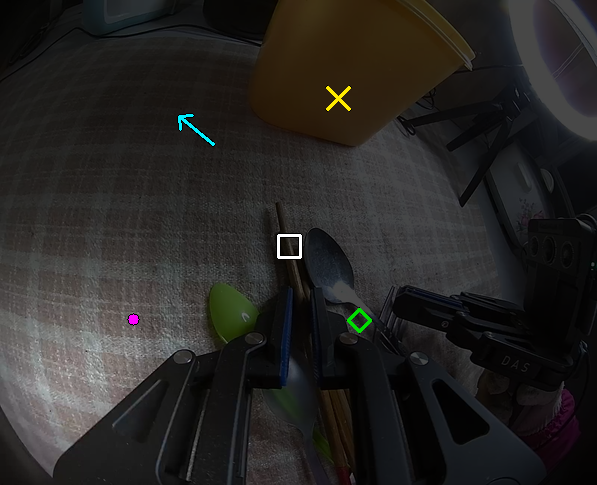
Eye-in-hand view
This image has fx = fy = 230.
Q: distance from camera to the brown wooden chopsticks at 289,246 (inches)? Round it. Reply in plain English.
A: It's about 5 inches away.
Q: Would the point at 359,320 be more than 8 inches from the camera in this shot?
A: No
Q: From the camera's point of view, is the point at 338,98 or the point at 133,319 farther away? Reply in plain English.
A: the point at 338,98
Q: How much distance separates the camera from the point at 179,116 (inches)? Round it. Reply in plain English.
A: About 5 inches.
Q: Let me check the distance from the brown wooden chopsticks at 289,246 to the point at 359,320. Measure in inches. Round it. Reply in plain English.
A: 3 inches or so.
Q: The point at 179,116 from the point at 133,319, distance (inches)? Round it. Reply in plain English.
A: Somewhere around 5 inches.
